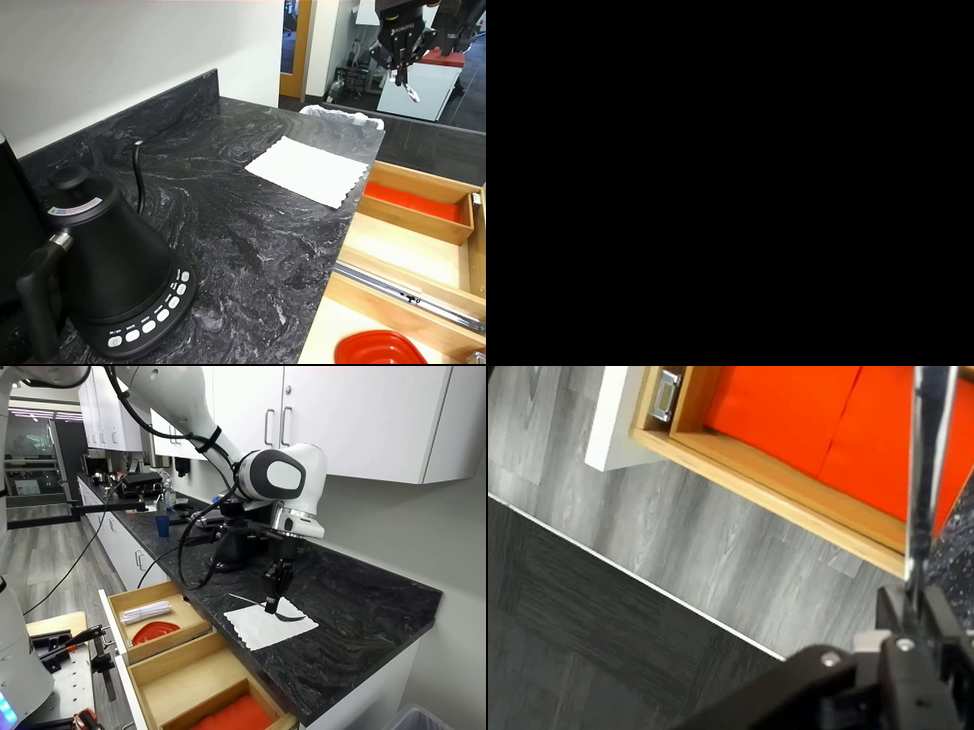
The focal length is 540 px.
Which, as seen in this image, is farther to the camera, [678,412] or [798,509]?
[678,412]

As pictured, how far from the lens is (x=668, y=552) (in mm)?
1563

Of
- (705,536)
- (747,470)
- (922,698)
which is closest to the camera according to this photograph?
(922,698)

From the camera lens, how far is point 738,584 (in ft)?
4.853

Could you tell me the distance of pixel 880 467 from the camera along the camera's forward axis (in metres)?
0.471

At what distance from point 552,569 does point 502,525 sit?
0.705 ft

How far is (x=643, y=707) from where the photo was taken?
176.3 cm

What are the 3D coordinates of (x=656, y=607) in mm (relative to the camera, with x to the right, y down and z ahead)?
(-214, 174, 1637)

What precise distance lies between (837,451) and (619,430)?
0.625 ft

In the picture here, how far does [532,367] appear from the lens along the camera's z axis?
163.3 centimetres

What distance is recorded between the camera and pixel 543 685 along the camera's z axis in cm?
194.2

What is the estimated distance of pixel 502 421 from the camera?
5.706ft

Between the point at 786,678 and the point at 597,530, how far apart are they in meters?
1.610

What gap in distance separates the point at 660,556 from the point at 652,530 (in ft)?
0.242

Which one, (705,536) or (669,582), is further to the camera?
(669,582)

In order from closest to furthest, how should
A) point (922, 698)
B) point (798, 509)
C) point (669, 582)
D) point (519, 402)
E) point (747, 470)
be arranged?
point (922, 698), point (798, 509), point (747, 470), point (669, 582), point (519, 402)

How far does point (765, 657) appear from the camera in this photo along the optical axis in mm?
1501

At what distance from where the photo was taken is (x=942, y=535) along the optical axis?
0.325 m

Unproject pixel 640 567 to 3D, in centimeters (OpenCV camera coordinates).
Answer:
(-25.8, 5.9, 162.8)

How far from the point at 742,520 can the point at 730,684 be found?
0.495 m

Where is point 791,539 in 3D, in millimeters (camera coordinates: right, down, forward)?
(156, -23, 1373)

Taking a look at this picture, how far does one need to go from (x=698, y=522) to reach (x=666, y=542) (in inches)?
4.97

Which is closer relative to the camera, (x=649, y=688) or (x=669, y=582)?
(x=669, y=582)
